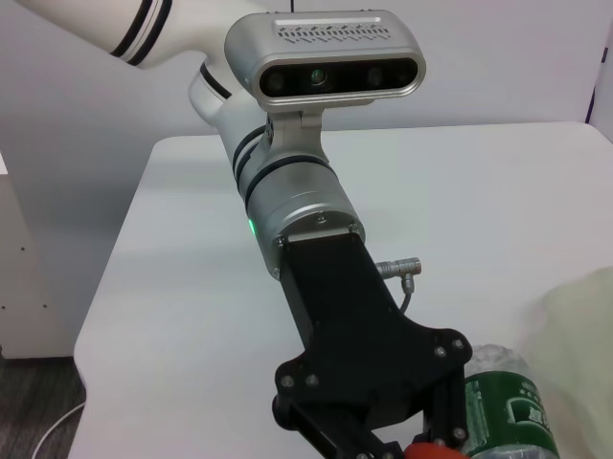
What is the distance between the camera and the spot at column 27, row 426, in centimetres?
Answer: about 135.2 cm
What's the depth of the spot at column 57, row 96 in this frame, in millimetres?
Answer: about 762 mm
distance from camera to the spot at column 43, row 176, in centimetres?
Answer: about 82.6 cm
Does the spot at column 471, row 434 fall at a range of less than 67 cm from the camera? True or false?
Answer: true
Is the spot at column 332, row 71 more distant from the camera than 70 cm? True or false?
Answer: false
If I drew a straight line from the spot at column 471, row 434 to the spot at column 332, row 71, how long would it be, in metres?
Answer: about 0.223 m
